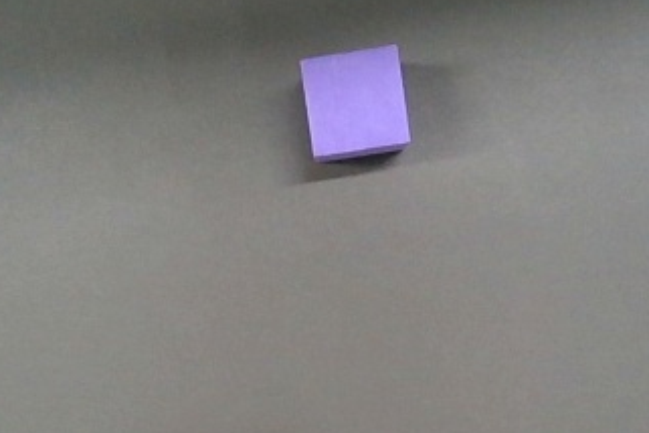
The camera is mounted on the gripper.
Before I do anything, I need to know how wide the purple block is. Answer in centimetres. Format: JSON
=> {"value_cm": 6}
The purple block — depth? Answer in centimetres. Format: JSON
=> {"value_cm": 48}
